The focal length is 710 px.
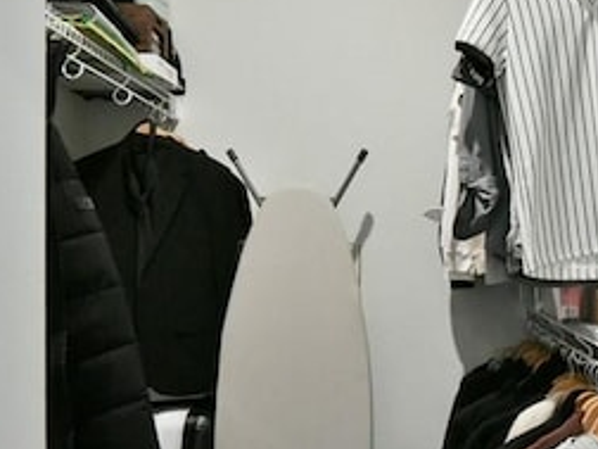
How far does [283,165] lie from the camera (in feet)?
7.64

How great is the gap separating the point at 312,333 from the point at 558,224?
0.86 meters

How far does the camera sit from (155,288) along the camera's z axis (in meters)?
2.17

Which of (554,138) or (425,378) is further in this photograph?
(425,378)

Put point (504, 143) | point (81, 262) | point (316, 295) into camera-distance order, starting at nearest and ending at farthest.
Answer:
point (81, 262)
point (504, 143)
point (316, 295)

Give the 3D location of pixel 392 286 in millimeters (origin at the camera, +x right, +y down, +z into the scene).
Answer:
(309, 198, 2254)

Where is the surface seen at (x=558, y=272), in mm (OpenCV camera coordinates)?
(549, 100, 1427)

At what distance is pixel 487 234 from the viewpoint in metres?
1.58

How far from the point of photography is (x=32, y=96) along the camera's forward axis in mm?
905

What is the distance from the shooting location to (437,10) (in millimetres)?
2272

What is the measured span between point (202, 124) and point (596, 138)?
53.0 inches

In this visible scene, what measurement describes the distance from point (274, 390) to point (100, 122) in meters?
1.06

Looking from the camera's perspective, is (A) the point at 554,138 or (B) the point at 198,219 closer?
(A) the point at 554,138

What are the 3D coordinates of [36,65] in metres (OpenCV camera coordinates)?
(-0.31, -0.19, 0.92)

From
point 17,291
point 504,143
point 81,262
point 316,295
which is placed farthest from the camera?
point 316,295

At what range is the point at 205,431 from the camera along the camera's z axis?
2093mm

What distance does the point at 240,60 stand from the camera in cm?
237

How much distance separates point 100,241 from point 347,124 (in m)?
1.19

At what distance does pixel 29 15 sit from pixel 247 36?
4.96 feet

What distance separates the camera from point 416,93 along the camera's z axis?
227cm

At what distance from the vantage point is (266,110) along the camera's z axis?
2.34 m

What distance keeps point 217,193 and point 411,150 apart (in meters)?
0.62

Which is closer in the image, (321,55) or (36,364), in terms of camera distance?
(36,364)
